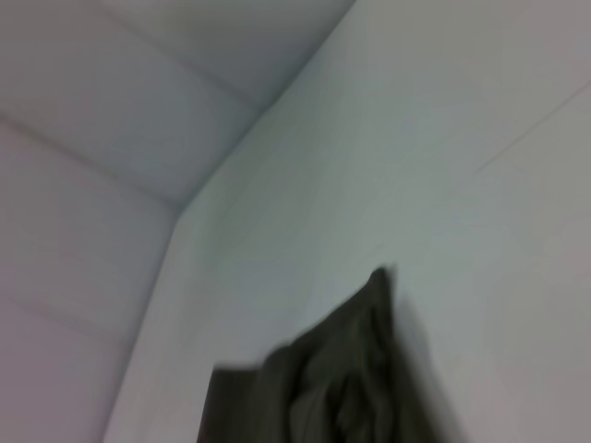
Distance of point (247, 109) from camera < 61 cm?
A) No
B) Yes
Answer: A
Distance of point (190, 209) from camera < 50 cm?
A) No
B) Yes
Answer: A
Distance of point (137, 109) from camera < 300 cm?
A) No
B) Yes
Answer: B
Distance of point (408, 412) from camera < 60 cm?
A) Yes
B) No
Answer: A
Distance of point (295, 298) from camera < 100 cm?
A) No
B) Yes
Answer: B
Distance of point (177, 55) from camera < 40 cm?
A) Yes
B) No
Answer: B
